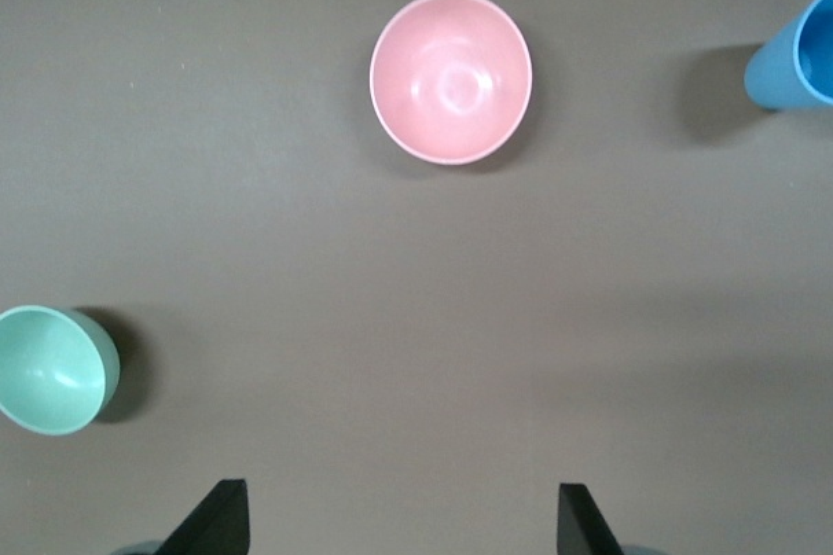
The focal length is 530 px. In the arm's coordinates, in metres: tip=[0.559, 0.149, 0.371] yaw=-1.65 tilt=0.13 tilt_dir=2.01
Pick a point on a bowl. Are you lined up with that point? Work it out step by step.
Bowl: at (450, 66)
Where the gripper would land: (469, 294)
Gap right in the picture ≈ -0.017 m
Gap up in the picture ≈ 0.211 m
Picture right, in the arm's axes = (cos(yaw), sin(yaw)) = (cos(-1.65), sin(-1.65)) = (-0.079, -0.997)
Picture up, in the arm's axes = (-sin(yaw), cos(yaw)) = (0.997, -0.079)
Move = gap right × picture right + gap up × picture up = -0.017 × (-0.079, -0.997) + 0.211 × (0.997, -0.079) = (0.212, 0.000) m
New position = tip + move = (0.559, 0.149) + (0.212, 0.000) = (0.771, 0.149) m
Distance to move = √(0.212² + 0.000²) = 0.212 m
Lined up (within 0.02 m)? 0.212 ≥ 0.02, so no
